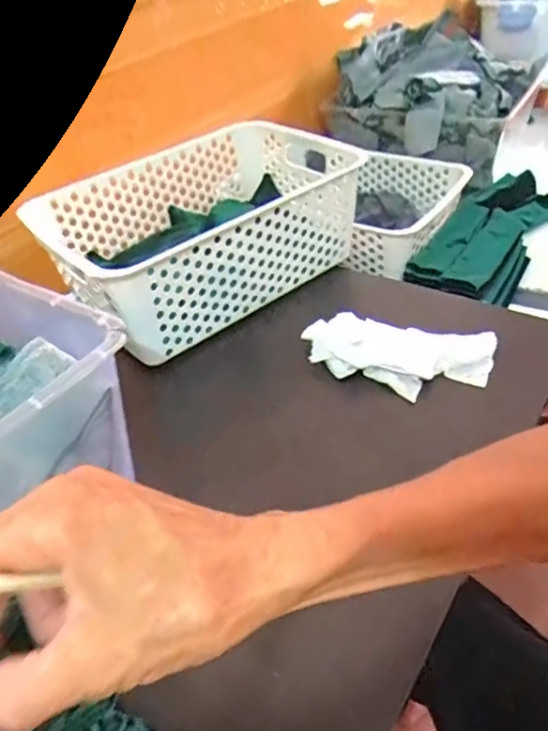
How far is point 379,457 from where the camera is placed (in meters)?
0.591

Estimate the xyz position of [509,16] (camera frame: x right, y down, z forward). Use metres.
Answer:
(0.588, -0.872, 1.389)

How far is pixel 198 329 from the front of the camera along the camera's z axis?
524 millimetres

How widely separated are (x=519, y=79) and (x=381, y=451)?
742 millimetres

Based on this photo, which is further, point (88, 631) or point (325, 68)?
point (325, 68)

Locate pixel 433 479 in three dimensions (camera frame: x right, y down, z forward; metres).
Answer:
(0.069, 0.049, 0.238)

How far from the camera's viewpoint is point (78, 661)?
0.574 feet

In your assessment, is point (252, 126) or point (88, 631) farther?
point (252, 126)

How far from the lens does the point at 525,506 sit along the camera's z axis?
23.3 centimetres

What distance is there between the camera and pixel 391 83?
93.2cm

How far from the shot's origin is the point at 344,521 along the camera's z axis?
20.4 cm

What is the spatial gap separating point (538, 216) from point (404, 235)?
309mm

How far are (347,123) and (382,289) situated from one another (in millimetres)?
482

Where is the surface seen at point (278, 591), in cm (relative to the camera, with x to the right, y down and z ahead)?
(0.1, 7.6, 18.6)

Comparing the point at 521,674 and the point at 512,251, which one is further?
the point at 512,251

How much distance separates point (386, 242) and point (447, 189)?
0.660 feet

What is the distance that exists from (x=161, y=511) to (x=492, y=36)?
1755 mm

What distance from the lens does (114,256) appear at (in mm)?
636

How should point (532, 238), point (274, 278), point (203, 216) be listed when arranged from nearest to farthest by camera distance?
1. point (274, 278)
2. point (203, 216)
3. point (532, 238)

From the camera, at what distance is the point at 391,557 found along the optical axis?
0.719ft

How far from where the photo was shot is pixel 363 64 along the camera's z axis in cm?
94.0

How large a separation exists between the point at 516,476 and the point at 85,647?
17.7cm

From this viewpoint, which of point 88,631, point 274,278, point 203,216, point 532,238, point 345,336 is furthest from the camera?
point 532,238
